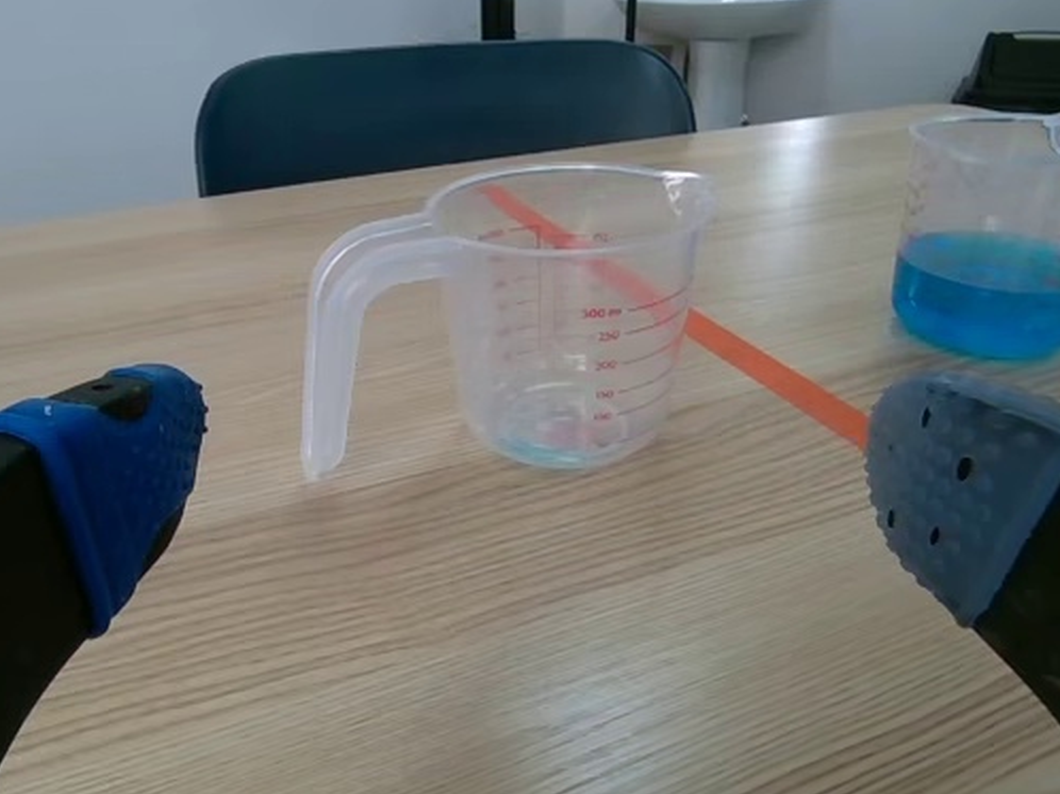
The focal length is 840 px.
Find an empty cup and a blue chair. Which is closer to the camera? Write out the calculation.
Empty cup: at (565, 318), depth ≈ 25.4 cm
Blue chair: at (439, 105), depth ≈ 74.6 cm
Compare the depths: 25.4 < 74.6
Answer: empty cup
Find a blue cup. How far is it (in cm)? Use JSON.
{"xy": [1016, 230], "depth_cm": 32.4}
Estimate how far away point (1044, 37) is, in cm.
208.7
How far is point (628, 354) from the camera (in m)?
0.26
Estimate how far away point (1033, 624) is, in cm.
8.5
